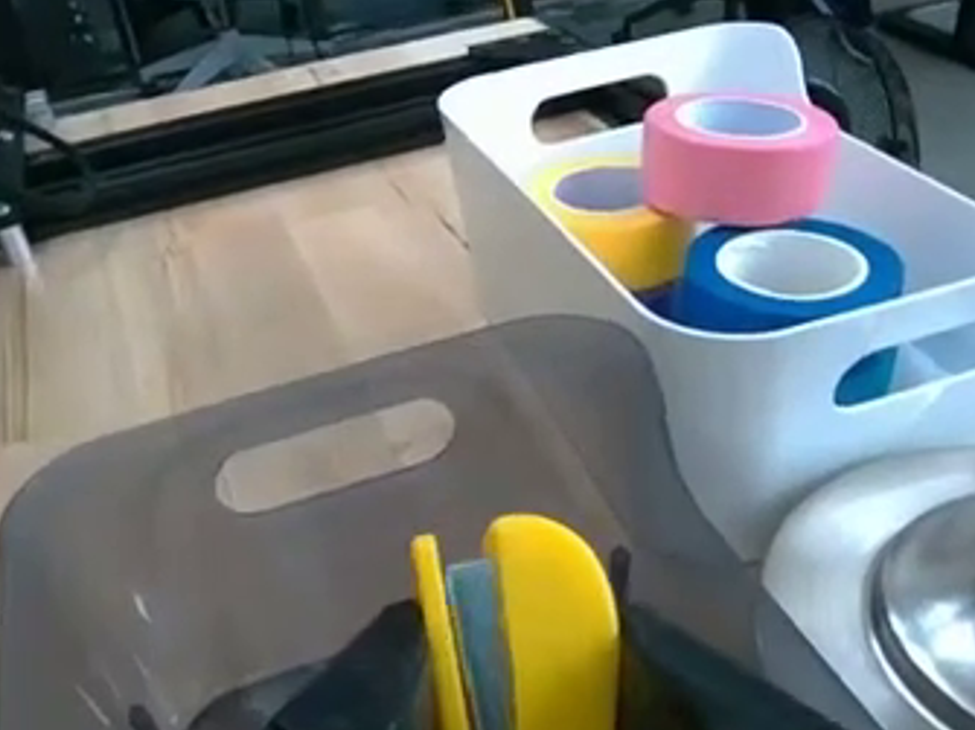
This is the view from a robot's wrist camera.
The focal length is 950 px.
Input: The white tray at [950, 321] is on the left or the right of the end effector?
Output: Hmm, right.
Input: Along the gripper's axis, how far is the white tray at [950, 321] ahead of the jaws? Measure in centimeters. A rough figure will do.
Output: The white tray at [950, 321] is 12 centimeters ahead.
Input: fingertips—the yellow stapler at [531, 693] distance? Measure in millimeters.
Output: Approximately 12 millimeters.
